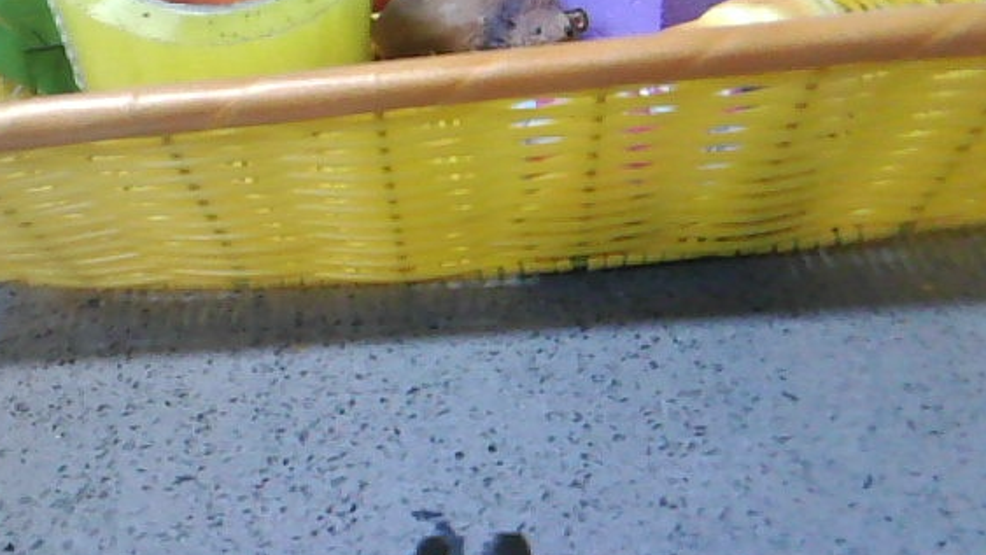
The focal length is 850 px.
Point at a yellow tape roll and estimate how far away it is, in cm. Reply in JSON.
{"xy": [130, 39], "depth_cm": 26.6}
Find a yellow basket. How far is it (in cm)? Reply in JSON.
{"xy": [678, 144], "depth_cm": 19.0}
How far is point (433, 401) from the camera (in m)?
0.207
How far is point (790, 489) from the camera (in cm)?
17.9
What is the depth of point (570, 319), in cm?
22.8
